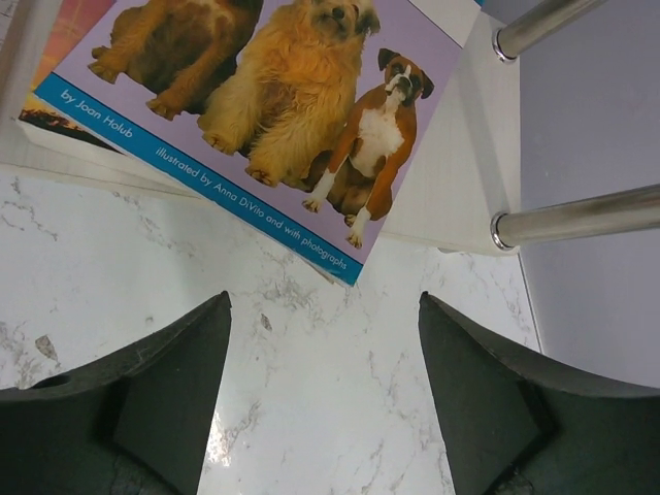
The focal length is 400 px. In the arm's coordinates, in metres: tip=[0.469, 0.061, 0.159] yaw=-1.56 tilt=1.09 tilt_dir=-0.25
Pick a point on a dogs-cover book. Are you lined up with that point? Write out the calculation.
Dogs-cover book: at (287, 108)
Going straight down, the gripper lands at: (234, 309)
Error right in the picture ≈ -0.004 m
Error up in the picture ≈ 0.093 m
Picture right, in the arm's axes = (cos(yaw), sin(yaw)) = (cos(-1.56), sin(-1.56)) = (0.011, -1.000)
Picture up, in the arm's axes = (-sin(yaw), cos(yaw)) = (1.000, 0.011)
Move = error right × picture right + error up × picture up = -0.004 × (0.011, -1.000) + 0.093 × (1.000, 0.011) = (0.093, 0.005) m
Goal = tip + move = (0.469, 0.061) + (0.093, 0.005) = (0.562, 0.066) m
Distance to move = √(0.093² + 0.005²) = 0.093 m
Lined up (within 0.02 m)? 0.093 ≥ 0.02, so no
